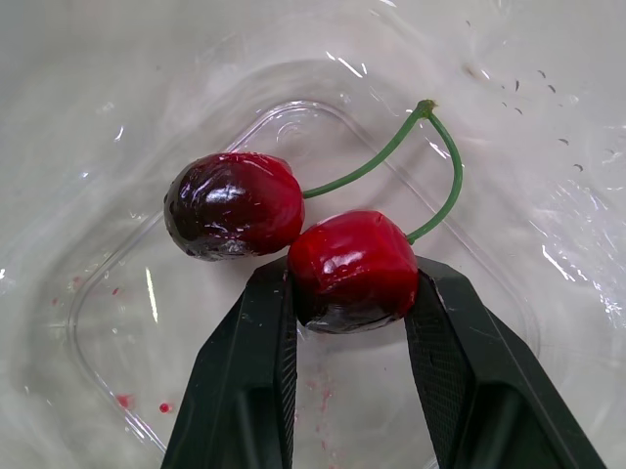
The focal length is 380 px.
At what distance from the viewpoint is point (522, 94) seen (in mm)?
110

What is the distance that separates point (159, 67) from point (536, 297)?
12.5cm

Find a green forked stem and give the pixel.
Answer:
[456, 162]

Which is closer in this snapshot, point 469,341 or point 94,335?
point 469,341

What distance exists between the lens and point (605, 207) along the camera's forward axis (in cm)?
11.1

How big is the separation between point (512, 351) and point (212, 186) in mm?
65

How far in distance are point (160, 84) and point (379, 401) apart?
0.347 ft

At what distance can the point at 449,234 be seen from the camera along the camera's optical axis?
110 mm

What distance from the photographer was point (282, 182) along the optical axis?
0.279ft

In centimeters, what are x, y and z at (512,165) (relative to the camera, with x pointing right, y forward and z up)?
(5.7, 11.1, 2.0)

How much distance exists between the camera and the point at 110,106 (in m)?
0.104

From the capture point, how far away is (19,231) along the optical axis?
0.105 m

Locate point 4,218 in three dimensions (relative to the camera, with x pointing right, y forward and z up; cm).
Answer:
(-8.7, 10.5, 0.5)

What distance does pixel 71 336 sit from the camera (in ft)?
0.342

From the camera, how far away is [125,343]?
0.106 meters

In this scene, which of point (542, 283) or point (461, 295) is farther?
point (542, 283)

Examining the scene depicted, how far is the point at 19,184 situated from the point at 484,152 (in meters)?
0.132
